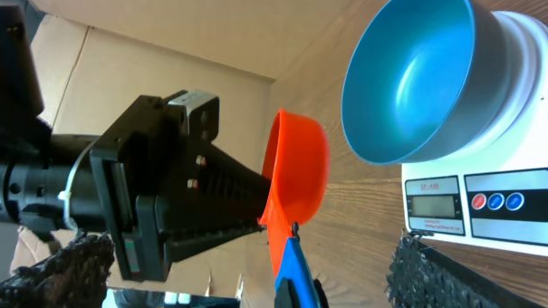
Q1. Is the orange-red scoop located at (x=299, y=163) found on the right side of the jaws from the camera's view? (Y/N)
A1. Y

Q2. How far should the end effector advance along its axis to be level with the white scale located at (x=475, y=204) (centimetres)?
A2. 14.3

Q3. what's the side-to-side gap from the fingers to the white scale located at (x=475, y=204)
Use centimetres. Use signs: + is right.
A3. +19.5

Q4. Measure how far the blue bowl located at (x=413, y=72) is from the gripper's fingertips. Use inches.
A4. 12.3

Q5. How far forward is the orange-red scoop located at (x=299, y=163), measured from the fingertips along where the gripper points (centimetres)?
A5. 5.1

